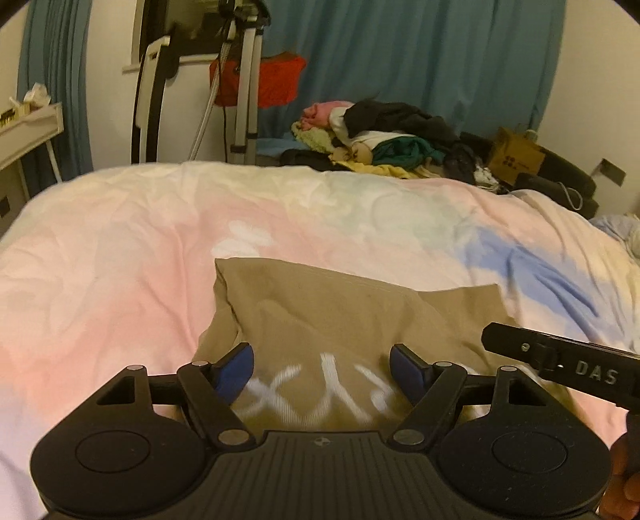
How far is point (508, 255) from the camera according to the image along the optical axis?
37.3cm

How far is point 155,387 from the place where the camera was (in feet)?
0.270

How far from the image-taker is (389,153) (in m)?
0.998

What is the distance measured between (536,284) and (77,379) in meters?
0.508

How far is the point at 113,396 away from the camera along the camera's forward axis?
70 millimetres

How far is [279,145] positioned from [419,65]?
32.61 inches

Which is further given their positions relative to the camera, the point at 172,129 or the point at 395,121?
the point at 172,129

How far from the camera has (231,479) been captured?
0.047 metres

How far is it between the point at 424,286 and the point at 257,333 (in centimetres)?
18.5

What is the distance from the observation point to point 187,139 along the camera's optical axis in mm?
1284

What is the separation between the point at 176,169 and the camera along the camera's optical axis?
0.383 metres

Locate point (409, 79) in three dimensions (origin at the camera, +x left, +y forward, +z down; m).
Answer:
(-0.430, 1.186, -0.974)

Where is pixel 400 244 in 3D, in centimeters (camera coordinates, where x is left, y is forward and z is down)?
(-9.1, 33.5, -3.9)

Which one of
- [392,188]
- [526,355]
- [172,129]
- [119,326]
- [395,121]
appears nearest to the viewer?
[526,355]

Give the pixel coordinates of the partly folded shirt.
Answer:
(339, 303)

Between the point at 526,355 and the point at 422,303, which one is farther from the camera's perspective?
the point at 422,303

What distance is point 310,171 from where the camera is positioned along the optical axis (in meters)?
0.462

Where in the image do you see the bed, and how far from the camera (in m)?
[120,247], 0.246 m

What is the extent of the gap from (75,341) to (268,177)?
0.326 meters
